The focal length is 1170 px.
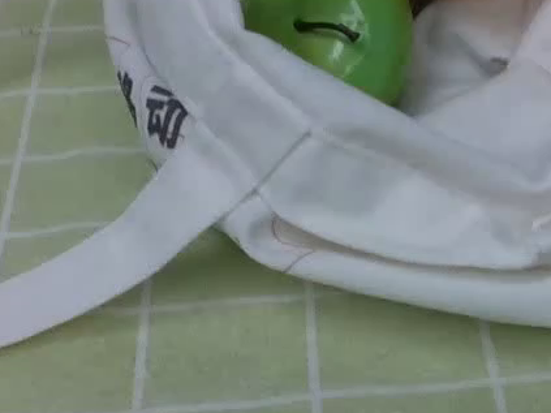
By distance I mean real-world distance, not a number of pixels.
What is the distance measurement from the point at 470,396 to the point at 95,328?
0.108 metres

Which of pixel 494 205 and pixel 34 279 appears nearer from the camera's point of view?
pixel 494 205

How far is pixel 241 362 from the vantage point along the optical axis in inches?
12.54

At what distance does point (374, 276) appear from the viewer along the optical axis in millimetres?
298

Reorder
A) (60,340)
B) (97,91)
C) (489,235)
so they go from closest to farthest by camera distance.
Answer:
1. (489,235)
2. (60,340)
3. (97,91)

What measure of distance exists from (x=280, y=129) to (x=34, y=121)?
0.160 metres

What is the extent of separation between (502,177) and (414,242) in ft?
0.089

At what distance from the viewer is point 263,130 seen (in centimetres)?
28.8

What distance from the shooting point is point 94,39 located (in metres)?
0.459

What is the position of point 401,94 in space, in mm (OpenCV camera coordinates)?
(40, -35, 369)

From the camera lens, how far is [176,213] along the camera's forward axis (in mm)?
316

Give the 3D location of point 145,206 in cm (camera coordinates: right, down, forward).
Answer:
(-3.6, 0.0, 32.3)

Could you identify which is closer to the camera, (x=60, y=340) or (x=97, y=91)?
(x=60, y=340)

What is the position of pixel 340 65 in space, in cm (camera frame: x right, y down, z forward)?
(1.9, -4.0, 33.7)

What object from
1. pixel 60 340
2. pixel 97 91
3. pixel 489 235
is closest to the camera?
pixel 489 235

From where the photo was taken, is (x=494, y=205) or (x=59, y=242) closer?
(x=494, y=205)

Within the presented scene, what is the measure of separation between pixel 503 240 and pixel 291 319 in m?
0.071

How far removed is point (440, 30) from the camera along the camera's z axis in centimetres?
38.6

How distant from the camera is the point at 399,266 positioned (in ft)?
0.972

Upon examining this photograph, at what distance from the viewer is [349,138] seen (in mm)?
286

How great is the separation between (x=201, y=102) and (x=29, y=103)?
0.485 feet

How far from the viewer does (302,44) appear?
339 mm

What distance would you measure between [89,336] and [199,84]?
0.083 meters
